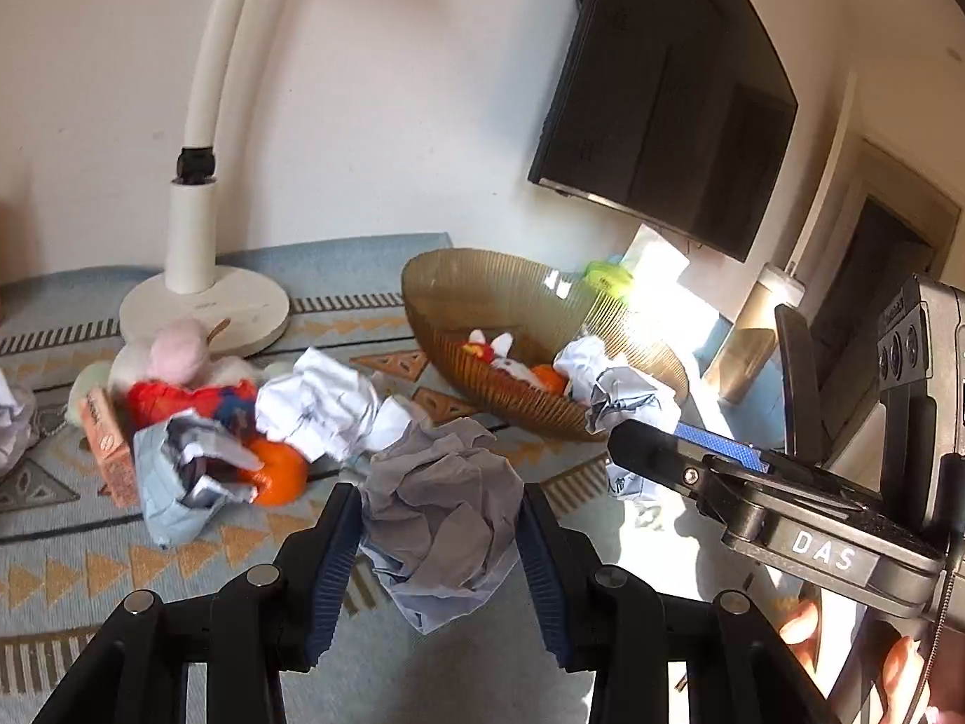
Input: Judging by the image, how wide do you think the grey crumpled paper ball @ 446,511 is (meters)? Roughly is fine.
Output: 0.05 m
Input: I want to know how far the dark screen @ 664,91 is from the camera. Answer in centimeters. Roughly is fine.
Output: 45 cm
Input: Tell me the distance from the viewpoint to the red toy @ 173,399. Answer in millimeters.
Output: 211 mm
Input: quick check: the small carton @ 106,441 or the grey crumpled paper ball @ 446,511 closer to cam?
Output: The grey crumpled paper ball
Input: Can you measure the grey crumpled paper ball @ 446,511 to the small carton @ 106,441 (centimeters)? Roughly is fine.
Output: 17 cm
